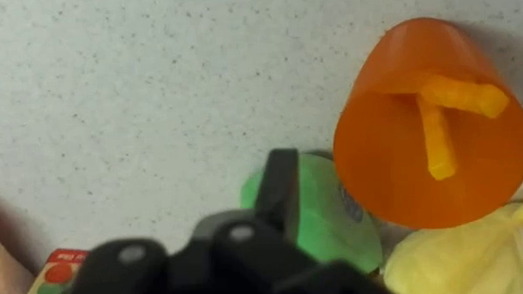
Drawing a vertical divider line midway between the orange cup and the green toy at column 337, row 231, which side of it is the orange cup on, right or left?
right

If the orange cup should be pushed away from the green toy at column 337, row 231, do the fingers go on its left or right side in the camera image?
left

